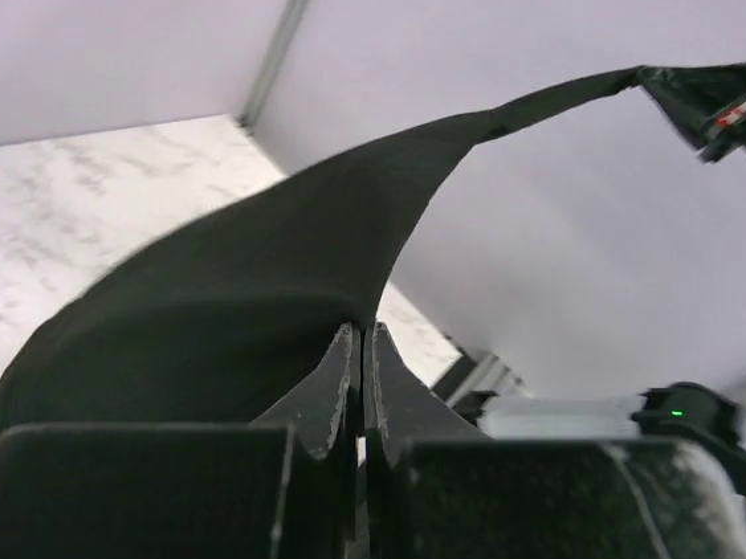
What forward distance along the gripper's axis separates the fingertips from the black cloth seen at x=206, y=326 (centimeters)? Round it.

2 cm

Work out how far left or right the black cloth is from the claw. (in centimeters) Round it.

Left by 6 cm

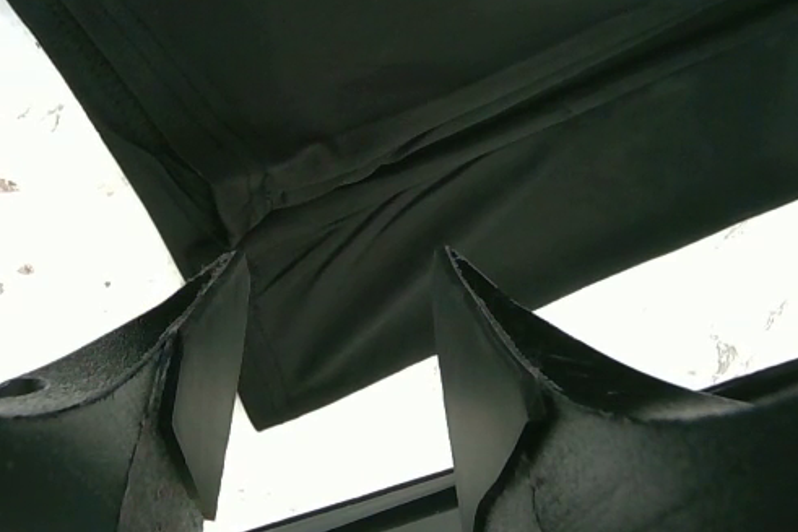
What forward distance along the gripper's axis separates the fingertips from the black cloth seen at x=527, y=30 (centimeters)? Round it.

10 cm

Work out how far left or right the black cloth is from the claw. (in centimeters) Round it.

Right by 6 cm

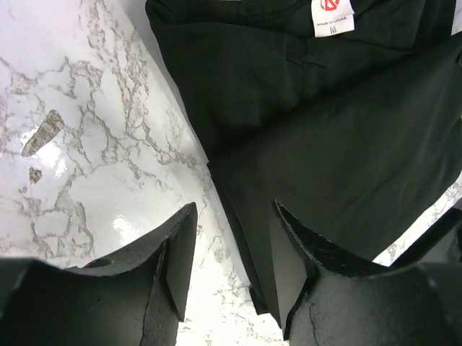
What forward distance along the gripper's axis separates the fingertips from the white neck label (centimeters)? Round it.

12 cm

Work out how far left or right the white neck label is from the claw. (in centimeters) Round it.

Right by 7 cm

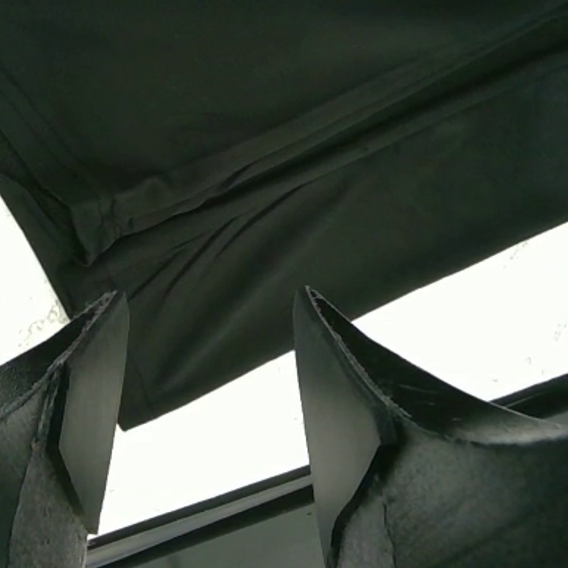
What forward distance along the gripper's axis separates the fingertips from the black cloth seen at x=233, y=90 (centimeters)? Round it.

12 cm

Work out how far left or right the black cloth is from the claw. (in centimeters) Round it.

Right by 1 cm

